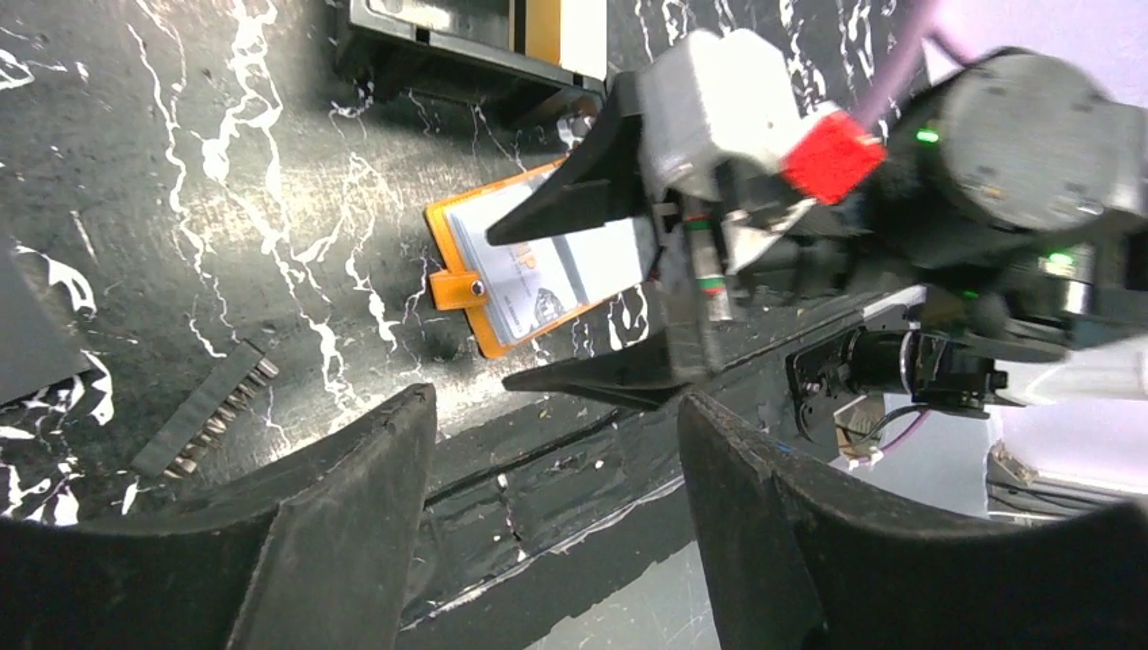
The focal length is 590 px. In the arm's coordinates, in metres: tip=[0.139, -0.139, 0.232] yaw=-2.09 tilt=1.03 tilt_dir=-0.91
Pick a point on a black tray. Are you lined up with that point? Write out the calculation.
Black tray: at (393, 53)
Spot straight below the gripper: (352, 373)
Offset right in the image: about 0.005 m
Offset up in the image: about 0.164 m
Image right, in the arm's axes = (cos(yaw), sin(yaw)) = (cos(-2.09), sin(-2.09)) = (-0.496, -0.868)
Image up, in the arm's axes = (-sin(yaw), cos(yaw)) = (0.868, -0.496)
Move = offset right * image right + offset up * image up = 0.005 * (-0.496, -0.868) + 0.164 * (0.868, -0.496) = (0.140, -0.086) m
Target = tip + move = (0.139, -0.139) + (0.140, -0.086) = (0.279, -0.225) m
Distance to move = sqrt(0.140^2 + (-0.086)^2) = 0.164 m
Lined up (within 0.02 m)? 0.164 >= 0.02, so no
